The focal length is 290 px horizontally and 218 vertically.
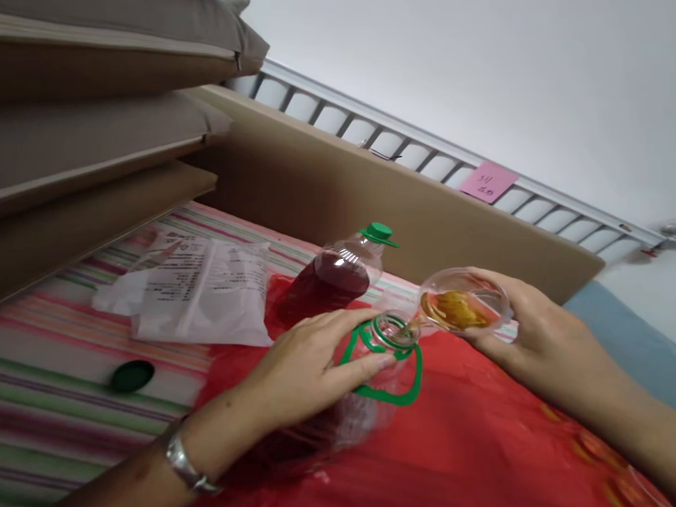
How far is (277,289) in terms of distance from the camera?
2.019 feet

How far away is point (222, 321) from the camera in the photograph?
0.455m

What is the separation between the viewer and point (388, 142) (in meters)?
0.846

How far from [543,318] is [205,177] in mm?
682

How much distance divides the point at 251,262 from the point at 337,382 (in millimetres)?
383

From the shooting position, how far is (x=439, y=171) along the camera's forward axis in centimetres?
90.5

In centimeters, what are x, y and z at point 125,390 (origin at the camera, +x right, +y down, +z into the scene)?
(-24.2, 20.3, 36.5)

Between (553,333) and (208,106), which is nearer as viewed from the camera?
(553,333)

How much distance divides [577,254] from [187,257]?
3.691 ft

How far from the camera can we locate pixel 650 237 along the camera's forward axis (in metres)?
1.070

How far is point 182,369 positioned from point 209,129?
526mm

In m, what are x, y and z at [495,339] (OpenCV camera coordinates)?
(0.117, 0.083, 0.223)

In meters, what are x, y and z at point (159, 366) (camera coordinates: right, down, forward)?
(-0.224, 0.185, 0.397)

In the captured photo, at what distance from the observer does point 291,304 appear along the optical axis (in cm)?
54.4

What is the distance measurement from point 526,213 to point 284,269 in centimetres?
87.7

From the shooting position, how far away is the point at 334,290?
1.643 ft

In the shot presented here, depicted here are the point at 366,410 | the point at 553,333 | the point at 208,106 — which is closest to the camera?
the point at 553,333

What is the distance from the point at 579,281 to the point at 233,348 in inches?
44.74

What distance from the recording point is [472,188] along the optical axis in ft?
2.995

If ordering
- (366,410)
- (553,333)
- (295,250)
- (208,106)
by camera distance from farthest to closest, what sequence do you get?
1. (295,250)
2. (208,106)
3. (366,410)
4. (553,333)

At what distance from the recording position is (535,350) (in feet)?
0.648

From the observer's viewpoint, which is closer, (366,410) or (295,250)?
(366,410)
